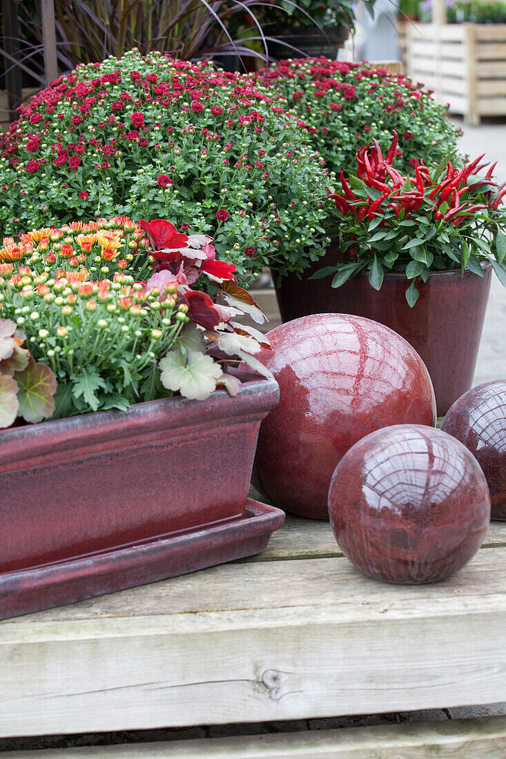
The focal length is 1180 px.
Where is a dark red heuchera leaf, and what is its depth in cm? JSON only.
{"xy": [163, 235], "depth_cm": 152.1}
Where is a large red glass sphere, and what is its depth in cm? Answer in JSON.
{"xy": [333, 401], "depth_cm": 149.6}
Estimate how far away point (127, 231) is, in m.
1.560
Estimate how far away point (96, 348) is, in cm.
130.4
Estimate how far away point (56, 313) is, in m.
1.348
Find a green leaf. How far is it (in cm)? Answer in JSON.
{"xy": [36, 392], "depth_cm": 128.4}
